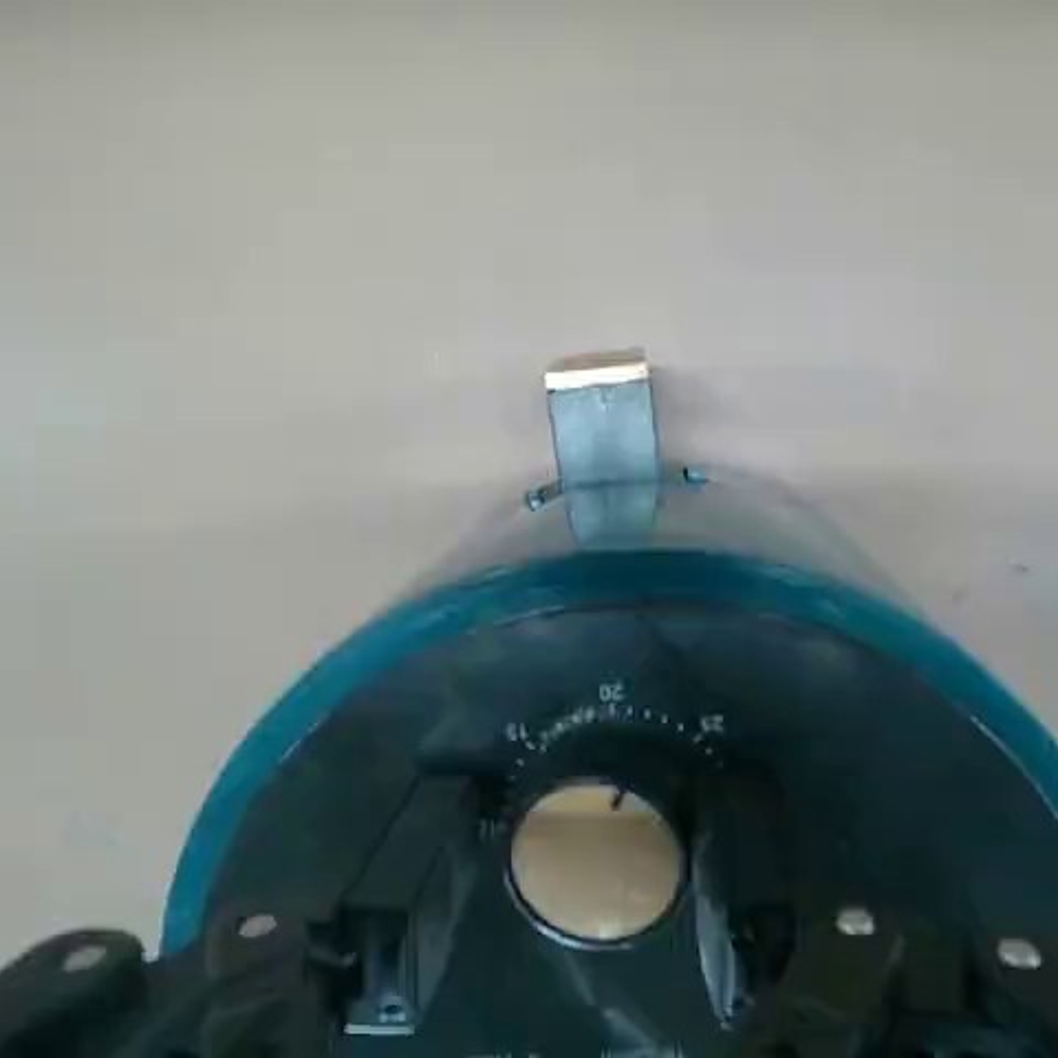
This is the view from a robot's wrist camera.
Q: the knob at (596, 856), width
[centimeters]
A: 2.9 cm wide.
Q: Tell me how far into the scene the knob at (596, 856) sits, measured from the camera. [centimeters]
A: It's roughly 14.8 cm from the lens.
